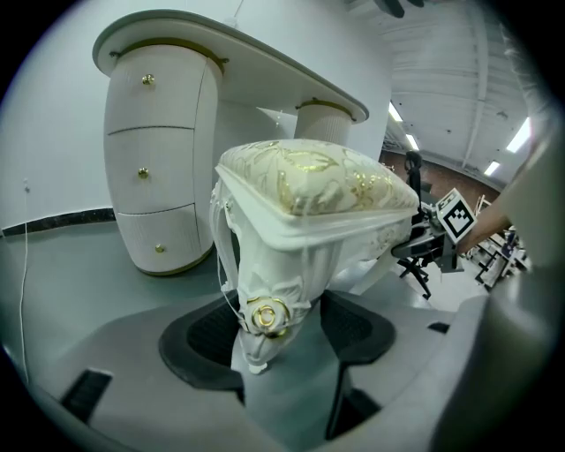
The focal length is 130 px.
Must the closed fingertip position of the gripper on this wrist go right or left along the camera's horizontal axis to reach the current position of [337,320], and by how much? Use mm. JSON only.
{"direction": "right", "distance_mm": 26}

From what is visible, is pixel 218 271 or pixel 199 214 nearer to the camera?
pixel 199 214

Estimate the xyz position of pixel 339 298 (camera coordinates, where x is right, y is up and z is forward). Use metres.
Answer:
(0.036, -0.047, 0.076)

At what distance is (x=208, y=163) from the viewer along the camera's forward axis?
0.39 metres

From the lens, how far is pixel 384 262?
0.27 metres

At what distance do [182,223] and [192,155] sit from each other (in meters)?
0.21

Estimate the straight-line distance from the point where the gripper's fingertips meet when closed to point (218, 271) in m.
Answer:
0.46

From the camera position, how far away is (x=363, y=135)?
121.5cm

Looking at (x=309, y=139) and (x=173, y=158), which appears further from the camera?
(x=309, y=139)

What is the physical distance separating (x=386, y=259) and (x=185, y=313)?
360 millimetres

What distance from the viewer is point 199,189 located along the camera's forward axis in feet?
1.25

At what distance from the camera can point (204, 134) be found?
1.083 ft

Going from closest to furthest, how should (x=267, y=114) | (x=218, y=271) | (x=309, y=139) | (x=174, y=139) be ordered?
(x=174, y=139)
(x=218, y=271)
(x=309, y=139)
(x=267, y=114)

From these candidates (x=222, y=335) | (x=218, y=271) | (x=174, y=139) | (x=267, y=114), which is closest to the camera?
(x=222, y=335)

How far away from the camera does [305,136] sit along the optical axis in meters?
0.58

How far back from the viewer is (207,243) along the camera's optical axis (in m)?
0.47

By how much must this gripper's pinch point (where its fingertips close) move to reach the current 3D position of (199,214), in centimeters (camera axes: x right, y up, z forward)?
(-28.9, 9.3, 29.4)

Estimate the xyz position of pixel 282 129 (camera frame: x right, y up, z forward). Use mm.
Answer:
(-7, 696, 839)

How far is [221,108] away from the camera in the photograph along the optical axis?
605 mm

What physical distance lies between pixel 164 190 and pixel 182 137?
0.15 metres

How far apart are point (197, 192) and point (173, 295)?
369 mm

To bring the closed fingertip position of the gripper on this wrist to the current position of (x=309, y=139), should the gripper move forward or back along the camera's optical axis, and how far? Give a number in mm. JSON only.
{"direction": "forward", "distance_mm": 461}

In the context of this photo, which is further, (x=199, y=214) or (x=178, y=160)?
(x=199, y=214)

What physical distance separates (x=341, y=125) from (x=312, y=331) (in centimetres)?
82.9

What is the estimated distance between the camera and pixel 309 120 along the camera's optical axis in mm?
537

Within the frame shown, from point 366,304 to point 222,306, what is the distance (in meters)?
0.08

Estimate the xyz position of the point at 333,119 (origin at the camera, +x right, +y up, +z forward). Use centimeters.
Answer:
(22.9, 48.5, 49.3)
